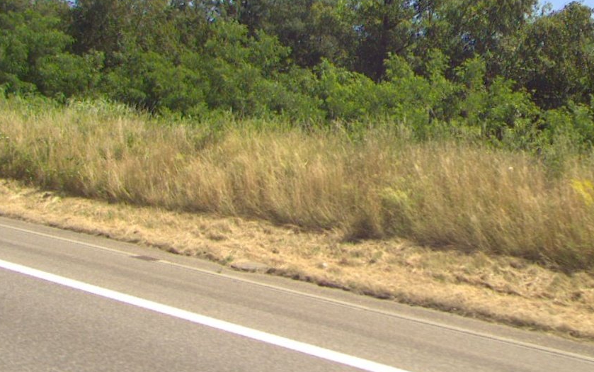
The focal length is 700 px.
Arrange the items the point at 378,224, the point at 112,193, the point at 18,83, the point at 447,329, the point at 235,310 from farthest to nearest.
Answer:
the point at 18,83
the point at 112,193
the point at 378,224
the point at 447,329
the point at 235,310

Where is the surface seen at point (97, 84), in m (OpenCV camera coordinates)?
(-11.90, -5.87, 43.36)

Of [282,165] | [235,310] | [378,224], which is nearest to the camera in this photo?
[235,310]

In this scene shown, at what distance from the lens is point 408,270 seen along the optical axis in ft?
38.2

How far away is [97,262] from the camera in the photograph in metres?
11.1

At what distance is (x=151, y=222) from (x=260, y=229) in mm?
2579

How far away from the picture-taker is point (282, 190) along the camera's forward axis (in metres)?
15.0

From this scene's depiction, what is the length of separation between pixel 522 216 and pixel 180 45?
103ft

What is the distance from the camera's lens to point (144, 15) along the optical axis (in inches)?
1976

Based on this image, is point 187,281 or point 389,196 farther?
point 389,196

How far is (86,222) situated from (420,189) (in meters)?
7.35

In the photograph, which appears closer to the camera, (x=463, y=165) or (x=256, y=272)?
(x=256, y=272)

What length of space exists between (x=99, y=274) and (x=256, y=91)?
2201 centimetres

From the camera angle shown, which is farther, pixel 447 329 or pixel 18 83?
pixel 18 83

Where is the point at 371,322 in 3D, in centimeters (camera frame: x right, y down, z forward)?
(94, 164, 865)

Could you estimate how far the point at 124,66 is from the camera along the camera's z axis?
1617 inches

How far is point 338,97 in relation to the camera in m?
25.6

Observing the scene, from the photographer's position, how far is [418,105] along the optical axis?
27416 mm

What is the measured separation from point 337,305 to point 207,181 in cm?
717

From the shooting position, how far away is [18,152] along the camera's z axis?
67.3ft

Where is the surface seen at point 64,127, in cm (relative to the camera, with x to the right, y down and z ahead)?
(-675, -162, 2120)

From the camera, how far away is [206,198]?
15.8m

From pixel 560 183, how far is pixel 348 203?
162 inches
